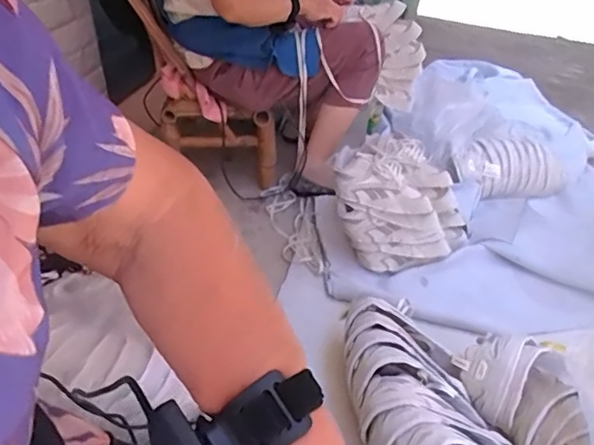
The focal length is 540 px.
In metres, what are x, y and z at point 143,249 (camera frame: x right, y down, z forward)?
(-0.085, 0.015, 0.304)

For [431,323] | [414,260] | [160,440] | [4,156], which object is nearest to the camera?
[4,156]

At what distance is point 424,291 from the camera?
1.182 metres

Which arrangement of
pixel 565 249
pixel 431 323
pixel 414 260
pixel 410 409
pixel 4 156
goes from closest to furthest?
pixel 4 156 < pixel 410 409 < pixel 431 323 < pixel 414 260 < pixel 565 249

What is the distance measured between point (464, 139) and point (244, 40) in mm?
683

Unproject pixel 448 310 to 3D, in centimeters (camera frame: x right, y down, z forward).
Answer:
(32.4, 18.7, 113.5)

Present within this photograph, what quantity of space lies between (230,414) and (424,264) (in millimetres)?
988

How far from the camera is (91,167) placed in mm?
258

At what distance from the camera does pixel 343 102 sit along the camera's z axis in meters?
1.377

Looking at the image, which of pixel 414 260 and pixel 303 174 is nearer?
pixel 414 260

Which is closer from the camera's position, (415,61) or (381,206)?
(381,206)

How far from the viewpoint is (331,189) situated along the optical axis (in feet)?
4.535

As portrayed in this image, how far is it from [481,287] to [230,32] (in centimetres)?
82.0

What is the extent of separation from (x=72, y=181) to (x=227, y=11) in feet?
3.082

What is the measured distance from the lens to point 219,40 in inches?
49.75

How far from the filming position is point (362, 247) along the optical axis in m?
1.187

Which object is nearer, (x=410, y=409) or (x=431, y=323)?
(x=410, y=409)

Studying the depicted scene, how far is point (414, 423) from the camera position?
739 millimetres

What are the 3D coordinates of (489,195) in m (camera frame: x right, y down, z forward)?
(0.531, -0.075, 1.453)

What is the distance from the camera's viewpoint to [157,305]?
30.7cm

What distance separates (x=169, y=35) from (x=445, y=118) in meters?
0.791

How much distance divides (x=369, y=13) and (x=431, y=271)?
2.240 feet

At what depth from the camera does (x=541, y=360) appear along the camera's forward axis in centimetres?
91.3
